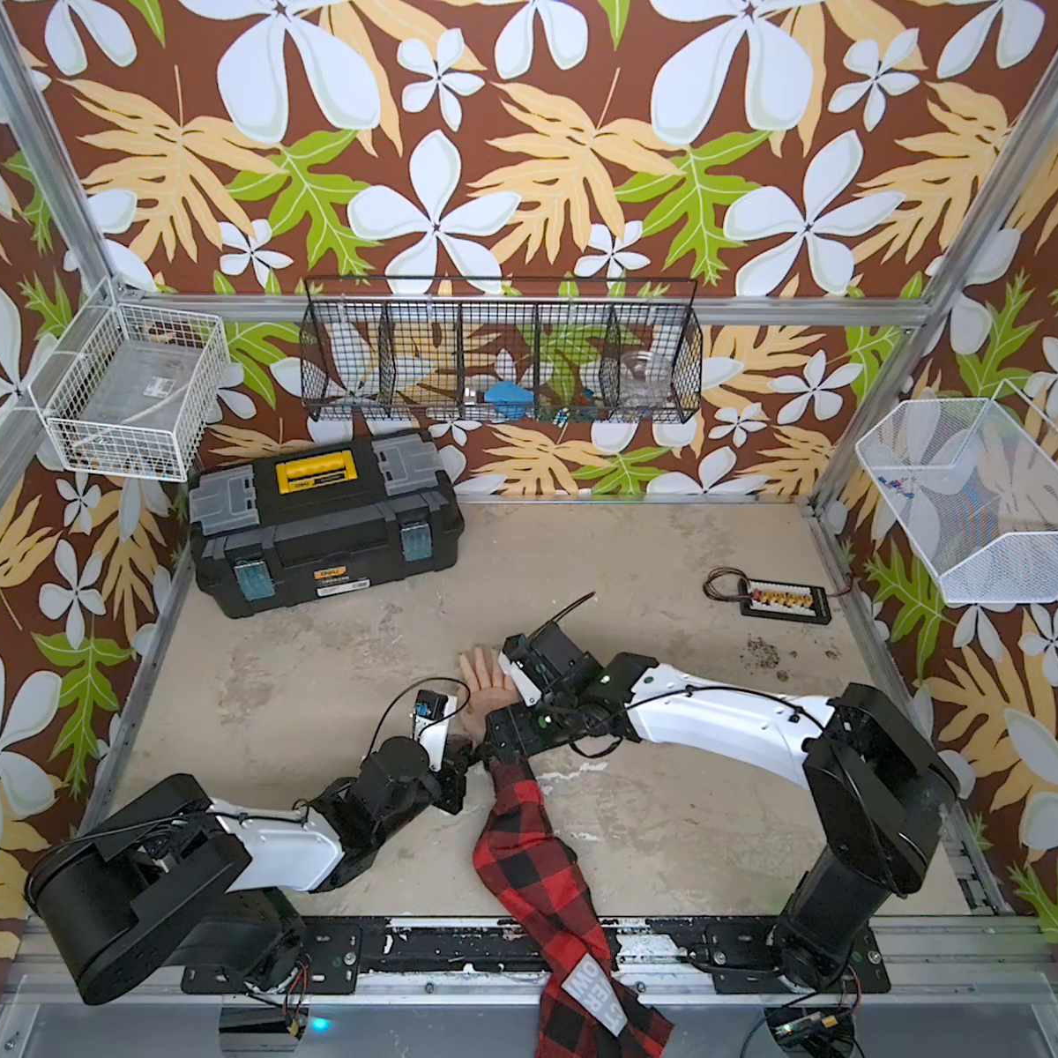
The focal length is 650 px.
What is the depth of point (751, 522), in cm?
121.2
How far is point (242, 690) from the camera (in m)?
0.980
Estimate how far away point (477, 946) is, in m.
0.770
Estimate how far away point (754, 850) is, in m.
0.839
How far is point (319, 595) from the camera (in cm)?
106.9
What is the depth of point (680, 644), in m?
1.033
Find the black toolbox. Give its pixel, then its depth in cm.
(297, 522), 96.6 cm
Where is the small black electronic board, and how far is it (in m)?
(771, 599), 1.068 m
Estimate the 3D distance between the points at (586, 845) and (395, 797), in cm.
30.7
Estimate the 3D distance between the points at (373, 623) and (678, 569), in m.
0.538
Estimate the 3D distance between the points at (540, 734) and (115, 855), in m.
0.466
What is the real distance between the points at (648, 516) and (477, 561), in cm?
33.9
